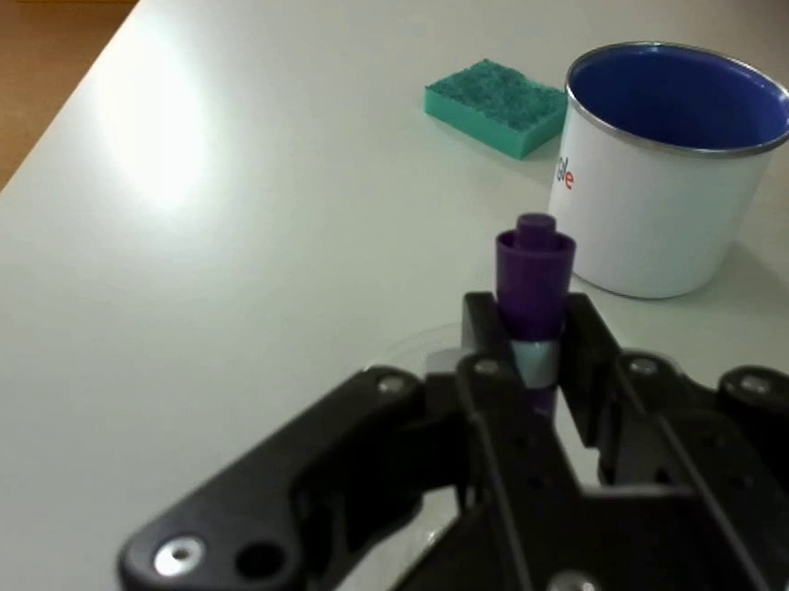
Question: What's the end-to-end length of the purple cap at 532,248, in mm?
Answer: 30

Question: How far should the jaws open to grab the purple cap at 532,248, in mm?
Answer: 17

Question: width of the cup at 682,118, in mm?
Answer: 86

